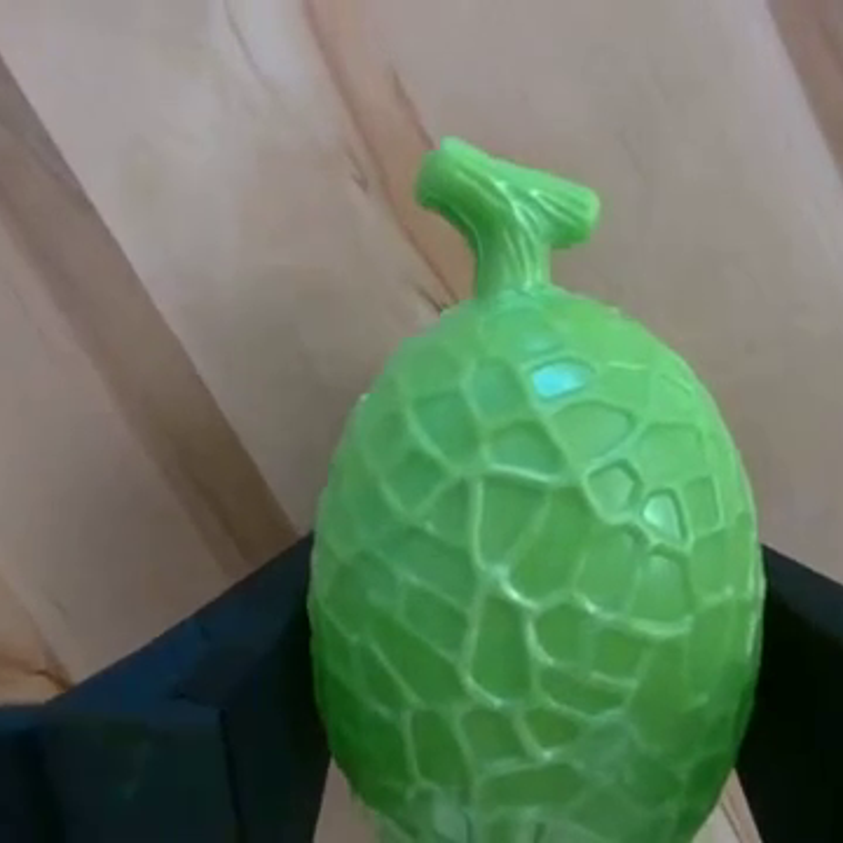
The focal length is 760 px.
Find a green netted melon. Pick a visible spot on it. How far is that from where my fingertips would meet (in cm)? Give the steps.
Where the fingertips would meet: pixel (520, 553), depth ≈ 10.9 cm
Green netted melon: pixel (537, 539), depth ≈ 6.1 cm
Ahead = object depth - fingertip depth = 6.1 - 10.9 = -4.8 cm
Right of the fingertips ≈ -0.3 cm
Down from the fingertips ≈ -0.9 cm
Distance = √(ahead² + right² + down²) = √((-4.8)² + (-0.3)² + (-0.9)²) = 4.9 cm
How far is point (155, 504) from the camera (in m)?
0.109
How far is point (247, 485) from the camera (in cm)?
10.7
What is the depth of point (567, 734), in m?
0.061
